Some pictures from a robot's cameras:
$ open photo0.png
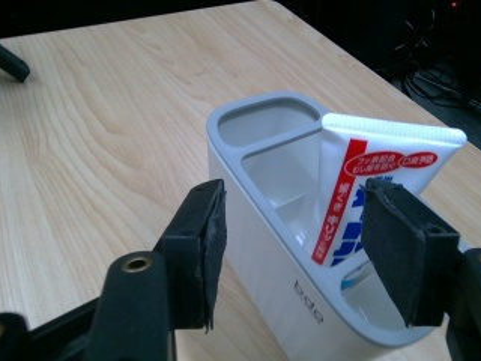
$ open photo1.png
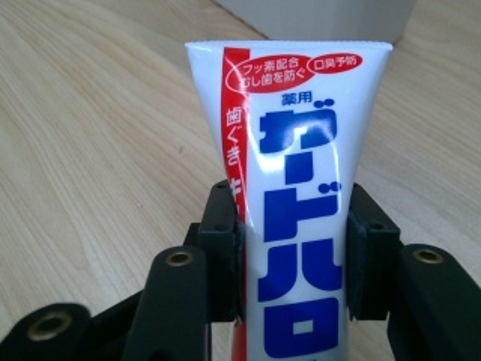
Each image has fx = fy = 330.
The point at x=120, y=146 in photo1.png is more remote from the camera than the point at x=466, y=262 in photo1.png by 49 mm.
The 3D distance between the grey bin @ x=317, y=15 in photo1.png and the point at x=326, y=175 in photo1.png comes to 110 mm.
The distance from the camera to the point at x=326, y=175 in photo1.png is 78 mm.
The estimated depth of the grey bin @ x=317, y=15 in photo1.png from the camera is 154 mm.
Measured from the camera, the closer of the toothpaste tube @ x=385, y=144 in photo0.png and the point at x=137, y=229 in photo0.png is the toothpaste tube @ x=385, y=144 in photo0.png.
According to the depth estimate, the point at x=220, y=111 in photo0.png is 182 mm from the camera.
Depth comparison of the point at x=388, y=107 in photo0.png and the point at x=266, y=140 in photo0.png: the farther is the point at x=388, y=107 in photo0.png.
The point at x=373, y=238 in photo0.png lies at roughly 90 mm from the camera.
